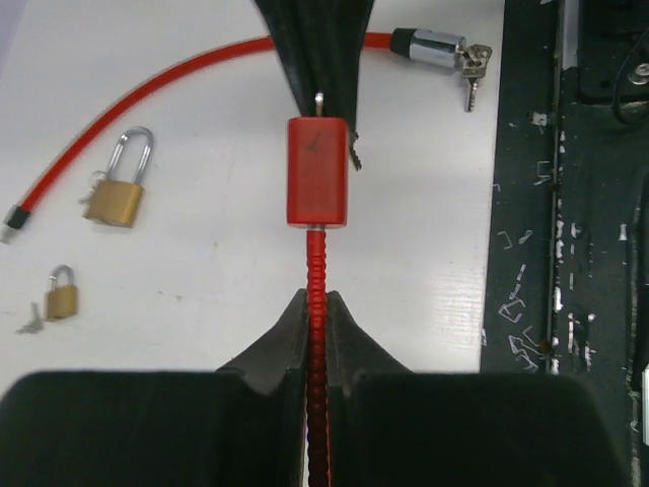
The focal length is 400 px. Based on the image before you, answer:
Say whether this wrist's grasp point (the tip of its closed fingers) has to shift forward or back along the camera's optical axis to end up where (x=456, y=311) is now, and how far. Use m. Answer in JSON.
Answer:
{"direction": "forward", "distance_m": 0.132}

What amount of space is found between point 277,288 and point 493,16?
0.29 metres

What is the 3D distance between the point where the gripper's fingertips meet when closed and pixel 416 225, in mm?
178

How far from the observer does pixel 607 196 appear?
264 mm

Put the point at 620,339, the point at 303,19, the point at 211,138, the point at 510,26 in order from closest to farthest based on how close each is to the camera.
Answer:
the point at 303,19, the point at 620,339, the point at 510,26, the point at 211,138

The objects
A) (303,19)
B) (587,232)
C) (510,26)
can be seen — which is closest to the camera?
(303,19)

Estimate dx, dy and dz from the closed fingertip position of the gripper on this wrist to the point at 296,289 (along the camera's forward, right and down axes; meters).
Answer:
(0.180, -0.021, 0.015)

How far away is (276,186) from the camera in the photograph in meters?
0.36

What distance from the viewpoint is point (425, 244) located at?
11.88 inches

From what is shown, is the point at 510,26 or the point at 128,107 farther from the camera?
the point at 128,107

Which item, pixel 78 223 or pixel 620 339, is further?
pixel 78 223

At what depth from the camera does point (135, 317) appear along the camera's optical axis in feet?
1.25

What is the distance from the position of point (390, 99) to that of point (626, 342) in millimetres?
249

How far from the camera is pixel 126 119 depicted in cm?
45.9

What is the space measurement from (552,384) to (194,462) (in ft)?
0.10

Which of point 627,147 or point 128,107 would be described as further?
point 128,107

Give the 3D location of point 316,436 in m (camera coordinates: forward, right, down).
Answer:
(0.107, -0.003, 0.051)

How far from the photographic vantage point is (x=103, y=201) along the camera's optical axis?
0.41 metres

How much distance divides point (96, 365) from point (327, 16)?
401mm

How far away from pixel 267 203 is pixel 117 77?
0.970 ft

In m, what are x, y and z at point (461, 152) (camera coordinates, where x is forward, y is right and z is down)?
(0.309, 0.106, -0.076)

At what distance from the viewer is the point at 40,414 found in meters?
0.03

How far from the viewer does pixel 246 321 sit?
0.34 meters

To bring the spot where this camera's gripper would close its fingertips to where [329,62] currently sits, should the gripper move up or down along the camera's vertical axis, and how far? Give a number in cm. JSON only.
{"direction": "up", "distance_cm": 7.4}

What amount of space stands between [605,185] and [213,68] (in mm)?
386

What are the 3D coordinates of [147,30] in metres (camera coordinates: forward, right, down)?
(0.486, -0.224, -0.272)

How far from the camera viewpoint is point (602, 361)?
0.24 m
